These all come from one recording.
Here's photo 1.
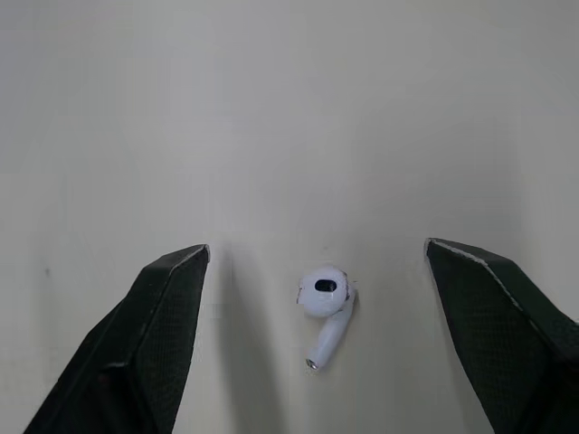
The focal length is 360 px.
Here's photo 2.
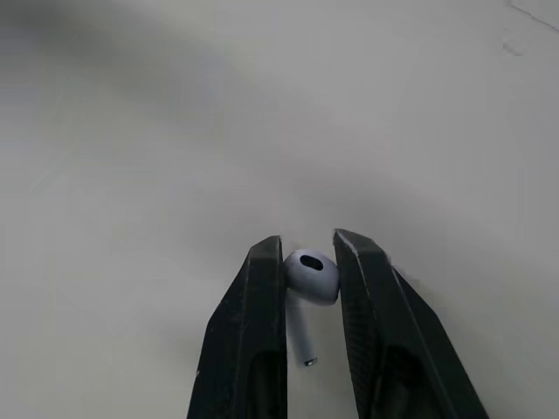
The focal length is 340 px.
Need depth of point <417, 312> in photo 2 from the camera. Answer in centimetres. It's 6.5 centimetres away.
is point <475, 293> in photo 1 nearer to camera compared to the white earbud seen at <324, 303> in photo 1 yes
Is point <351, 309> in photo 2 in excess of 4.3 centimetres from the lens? yes
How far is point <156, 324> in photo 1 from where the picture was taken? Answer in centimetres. Roughly 6.6 centimetres from the viewpoint.
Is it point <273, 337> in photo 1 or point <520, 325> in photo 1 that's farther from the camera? Point <273, 337> in photo 1, by depth.
